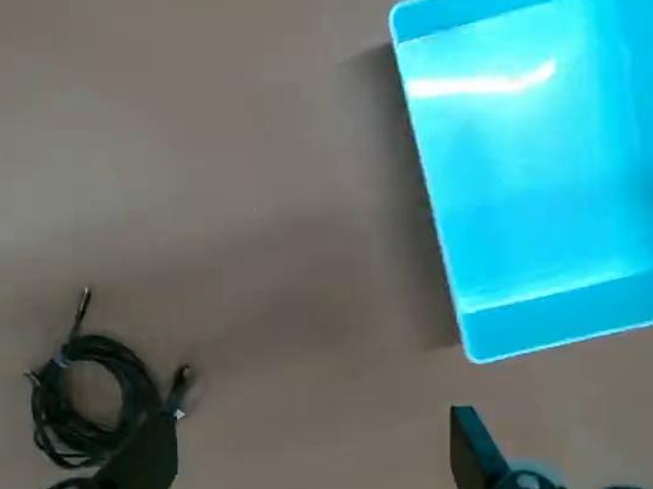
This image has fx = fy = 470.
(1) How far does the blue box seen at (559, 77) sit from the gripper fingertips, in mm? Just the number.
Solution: 446
